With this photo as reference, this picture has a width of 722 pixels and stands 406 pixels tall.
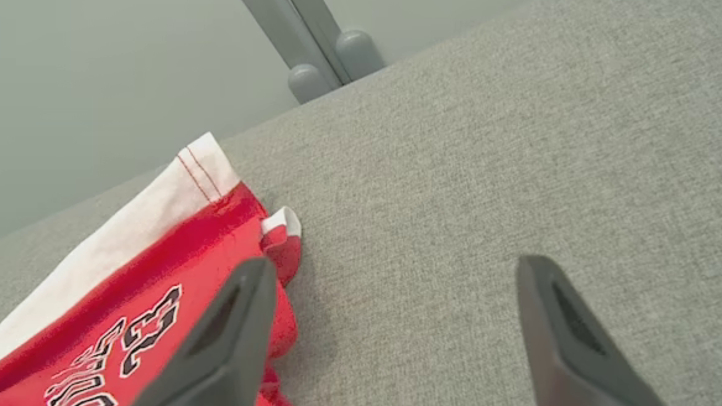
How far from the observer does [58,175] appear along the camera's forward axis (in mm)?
733

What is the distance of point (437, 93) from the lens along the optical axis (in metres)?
0.287

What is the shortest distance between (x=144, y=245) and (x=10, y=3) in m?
0.461

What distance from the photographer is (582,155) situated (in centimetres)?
21.5

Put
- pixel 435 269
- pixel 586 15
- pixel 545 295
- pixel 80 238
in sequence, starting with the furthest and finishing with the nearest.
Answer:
pixel 80 238
pixel 586 15
pixel 435 269
pixel 545 295

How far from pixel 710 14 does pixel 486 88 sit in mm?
91

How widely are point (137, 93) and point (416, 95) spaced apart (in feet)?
1.492

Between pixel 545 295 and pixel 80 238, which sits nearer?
pixel 545 295

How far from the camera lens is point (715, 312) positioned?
0.513ft

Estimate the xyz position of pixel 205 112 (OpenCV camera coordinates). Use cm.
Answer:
(-16.9, -9.9, 67.8)

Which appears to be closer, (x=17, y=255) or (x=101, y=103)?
(x=17, y=255)

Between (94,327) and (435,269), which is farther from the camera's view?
(94,327)

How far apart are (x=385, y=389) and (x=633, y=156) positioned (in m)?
0.113

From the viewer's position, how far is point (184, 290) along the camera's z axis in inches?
9.02

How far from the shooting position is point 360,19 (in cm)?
61.6

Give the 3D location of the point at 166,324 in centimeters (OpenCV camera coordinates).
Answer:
(-7.0, 4.4, 22.0)

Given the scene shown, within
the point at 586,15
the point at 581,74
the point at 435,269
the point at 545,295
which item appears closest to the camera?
the point at 545,295

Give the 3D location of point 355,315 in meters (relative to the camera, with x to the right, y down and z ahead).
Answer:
(-0.001, 0.039, 0.210)

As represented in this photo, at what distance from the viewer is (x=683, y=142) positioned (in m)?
0.199

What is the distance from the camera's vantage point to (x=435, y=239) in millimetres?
217

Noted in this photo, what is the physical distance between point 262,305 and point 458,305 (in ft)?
0.356

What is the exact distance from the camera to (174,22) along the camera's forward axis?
0.603m

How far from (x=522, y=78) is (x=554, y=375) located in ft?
0.662
